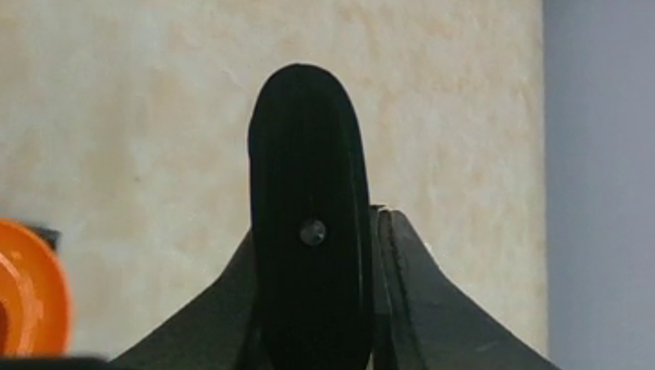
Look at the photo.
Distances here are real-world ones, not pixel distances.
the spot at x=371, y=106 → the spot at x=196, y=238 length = 9 inches
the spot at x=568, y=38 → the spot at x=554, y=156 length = 6 inches
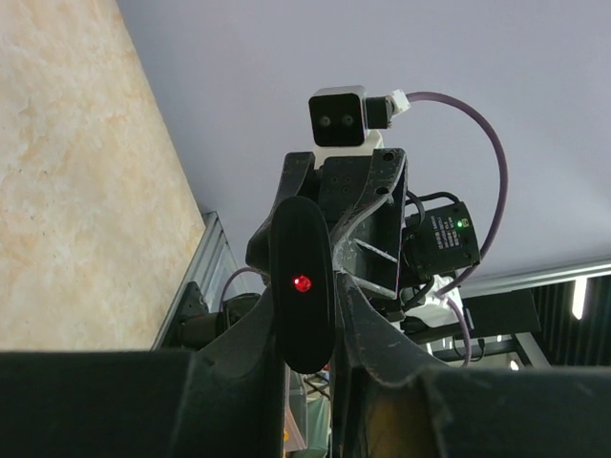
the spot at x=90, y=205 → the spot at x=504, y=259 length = 32 inches
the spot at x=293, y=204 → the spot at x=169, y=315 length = 21 inches
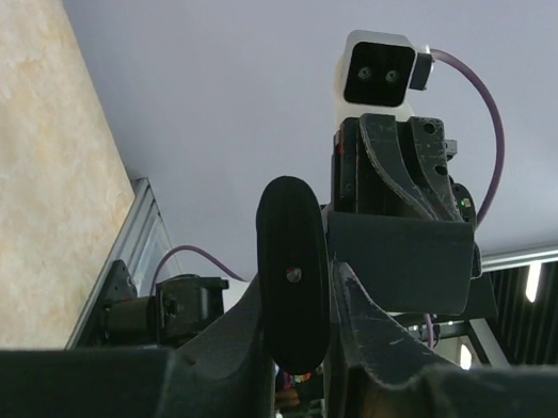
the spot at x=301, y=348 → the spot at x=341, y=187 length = 7 inches
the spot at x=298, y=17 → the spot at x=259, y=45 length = 3 inches
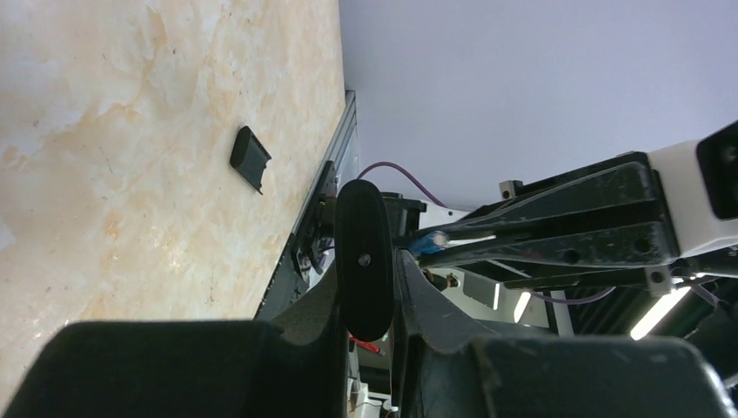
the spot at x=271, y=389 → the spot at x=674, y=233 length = 9 inches
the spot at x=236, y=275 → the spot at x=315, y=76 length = 12 inches
